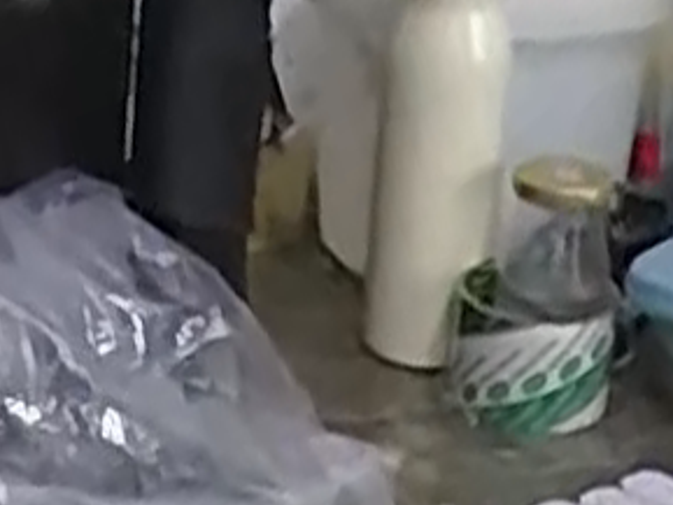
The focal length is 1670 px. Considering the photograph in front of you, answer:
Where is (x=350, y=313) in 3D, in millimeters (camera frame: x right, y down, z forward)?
(8, 35, 968)

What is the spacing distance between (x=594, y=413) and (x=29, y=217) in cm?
29.9

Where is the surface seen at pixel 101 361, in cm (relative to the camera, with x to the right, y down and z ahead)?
(-9.8, 4.6, 69.1)

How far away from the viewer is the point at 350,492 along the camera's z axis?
0.681 meters

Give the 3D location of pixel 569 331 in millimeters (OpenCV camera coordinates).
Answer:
(113, 39, 817)

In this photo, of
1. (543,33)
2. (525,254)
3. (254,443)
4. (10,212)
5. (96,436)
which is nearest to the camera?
(96,436)

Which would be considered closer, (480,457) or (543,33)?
(480,457)

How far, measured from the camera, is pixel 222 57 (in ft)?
2.512

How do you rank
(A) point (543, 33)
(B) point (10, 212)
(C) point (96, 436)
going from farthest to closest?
(A) point (543, 33) → (B) point (10, 212) → (C) point (96, 436)

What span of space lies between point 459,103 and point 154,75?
166mm

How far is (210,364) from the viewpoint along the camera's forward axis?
0.718 metres

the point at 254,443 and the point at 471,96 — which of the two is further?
the point at 471,96

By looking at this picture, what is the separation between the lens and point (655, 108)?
1.027 meters

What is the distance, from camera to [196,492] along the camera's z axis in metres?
0.639

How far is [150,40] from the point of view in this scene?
2.425 ft

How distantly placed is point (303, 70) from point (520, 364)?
0.252 metres

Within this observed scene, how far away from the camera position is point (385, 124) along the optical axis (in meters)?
0.836

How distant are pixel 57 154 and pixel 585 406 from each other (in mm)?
296

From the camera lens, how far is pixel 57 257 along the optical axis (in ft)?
2.441

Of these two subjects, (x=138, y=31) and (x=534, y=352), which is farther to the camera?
(x=534, y=352)

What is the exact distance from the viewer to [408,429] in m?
0.812

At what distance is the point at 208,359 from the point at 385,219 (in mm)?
181

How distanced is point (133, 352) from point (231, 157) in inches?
5.49
